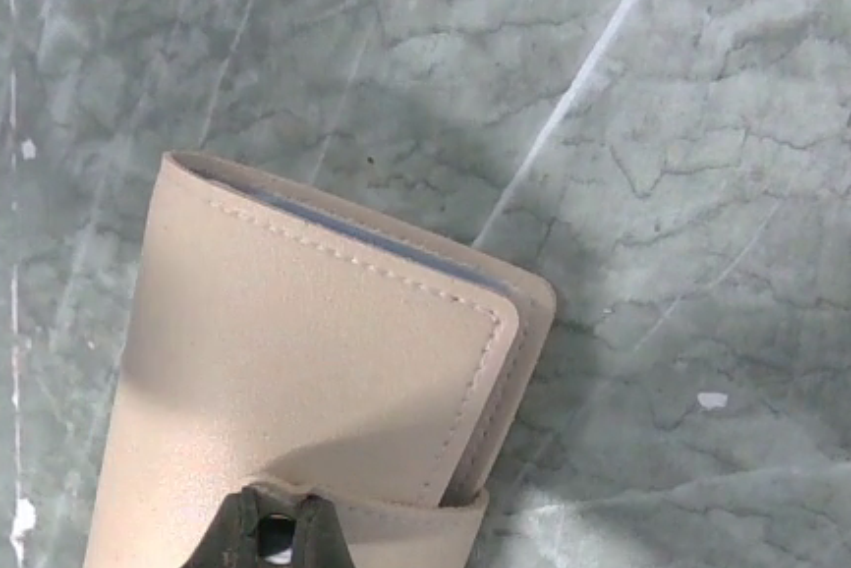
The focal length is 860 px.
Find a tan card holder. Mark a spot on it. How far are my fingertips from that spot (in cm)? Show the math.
Where the fingertips would meet: at (283, 516), depth ≈ 14.9 cm
Tan card holder: at (339, 339), depth ≈ 14.5 cm
Forward = object depth - fingertip depth = 14.5 - 14.9 = -0.4 cm
Right of the fingertips ≈ 1.0 cm
Down from the fingertips ≈ -3.1 cm
Distance = √(forward² + right² + down²) = √((-0.4)² + 1.0² + (-3.1)²) = 3.3 cm
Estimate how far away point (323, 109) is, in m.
0.173
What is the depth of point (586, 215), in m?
0.141
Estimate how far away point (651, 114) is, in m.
0.130
